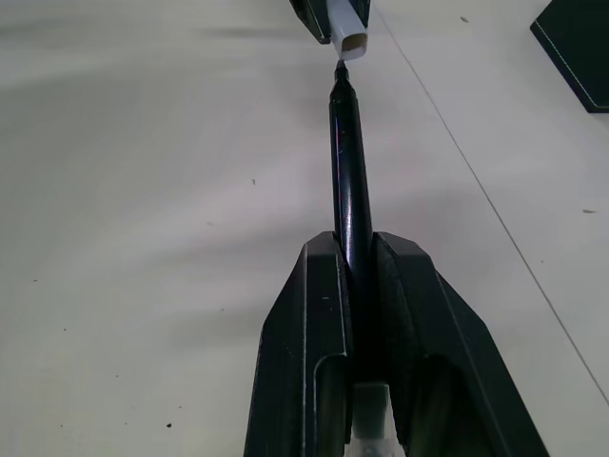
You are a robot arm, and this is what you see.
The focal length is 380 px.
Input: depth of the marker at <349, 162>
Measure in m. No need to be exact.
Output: 0.10 meters.
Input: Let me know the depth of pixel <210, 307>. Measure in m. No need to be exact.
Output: About 0.18 meters.
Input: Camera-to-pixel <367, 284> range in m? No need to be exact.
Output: About 0.08 meters.
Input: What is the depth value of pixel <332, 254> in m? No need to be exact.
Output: Approximately 0.08 meters.
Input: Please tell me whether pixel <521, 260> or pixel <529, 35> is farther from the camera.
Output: Pixel <529, 35> lies farther out.
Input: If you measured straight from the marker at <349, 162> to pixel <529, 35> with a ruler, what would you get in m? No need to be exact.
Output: Just about 0.38 meters.
